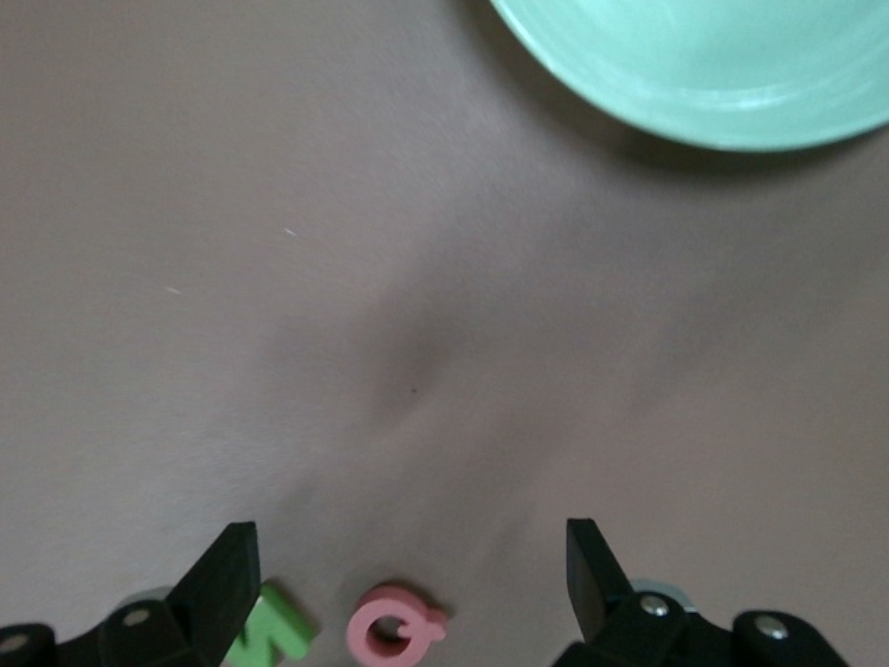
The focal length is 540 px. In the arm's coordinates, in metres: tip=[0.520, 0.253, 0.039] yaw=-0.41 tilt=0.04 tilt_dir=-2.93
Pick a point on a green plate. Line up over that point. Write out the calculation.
Green plate: at (732, 75)
Spot straight below the gripper: (422, 473)
Gap right in the image ~ 0.107 m
Gap up in the image ~ 0.142 m
Image right, in the arm's axes = (cos(yaw), sin(yaw)) = (cos(-0.41), sin(-0.41)) = (0.917, -0.399)
Image up, in the arm's axes = (-sin(yaw), cos(yaw)) = (0.399, 0.917)
Move = gap right * image right + gap up * image up = 0.107 * (0.917, -0.399) + 0.142 * (0.399, 0.917) = (0.155, 0.088) m
New position = tip + move = (0.520, 0.253) + (0.155, 0.088) = (0.675, 0.341) m
Length of the move = sqrt(0.155**2 + 0.088**2) = 0.178 m
Lined up to begin with (within 0.02 m)? 0.178 >= 0.02, so no
